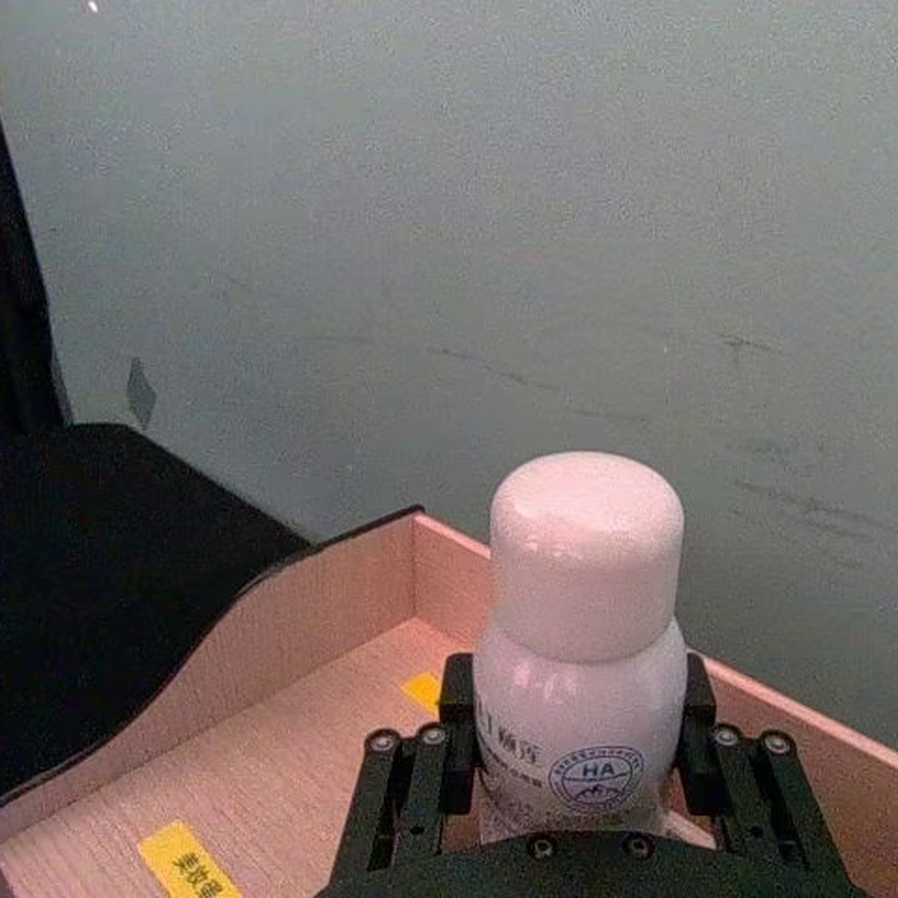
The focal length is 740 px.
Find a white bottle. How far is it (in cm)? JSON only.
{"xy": [579, 655], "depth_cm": 12.5}
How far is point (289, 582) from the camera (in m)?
0.286
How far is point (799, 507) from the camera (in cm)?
30.3
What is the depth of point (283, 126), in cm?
45.4
